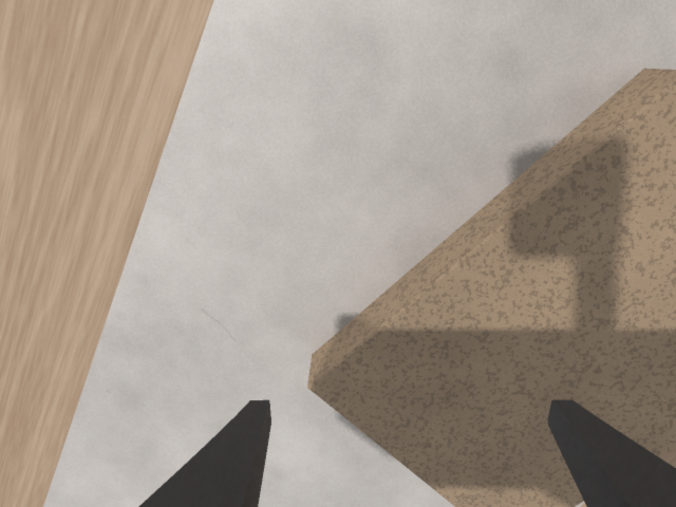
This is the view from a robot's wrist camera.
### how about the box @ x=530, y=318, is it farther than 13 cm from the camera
Yes.

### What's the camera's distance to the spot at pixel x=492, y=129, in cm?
18.1 cm.

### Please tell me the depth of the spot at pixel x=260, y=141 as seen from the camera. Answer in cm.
18.5 cm.

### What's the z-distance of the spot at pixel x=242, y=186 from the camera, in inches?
7.6 in.

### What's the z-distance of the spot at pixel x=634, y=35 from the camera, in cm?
16.7 cm.

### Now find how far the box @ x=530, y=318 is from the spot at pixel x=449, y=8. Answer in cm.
11.6 cm.

